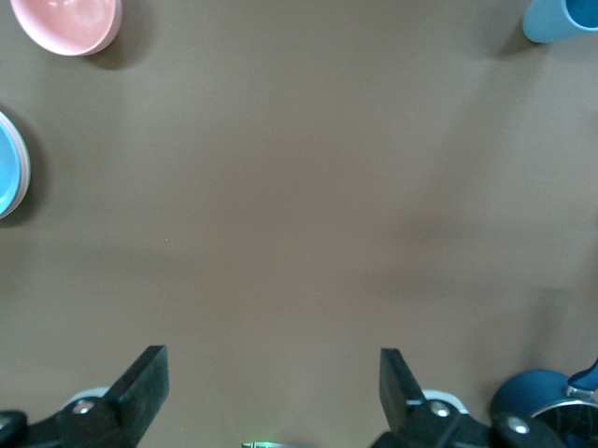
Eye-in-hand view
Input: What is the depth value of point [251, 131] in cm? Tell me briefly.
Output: Along the camera's viewing axis, point [251, 131] is 54 centimeters out.
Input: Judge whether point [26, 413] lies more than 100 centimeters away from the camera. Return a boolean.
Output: false
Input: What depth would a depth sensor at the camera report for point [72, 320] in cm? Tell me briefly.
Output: In camera coordinates, point [72, 320] has a depth of 63 centimeters.
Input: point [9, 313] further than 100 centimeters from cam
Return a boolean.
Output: false
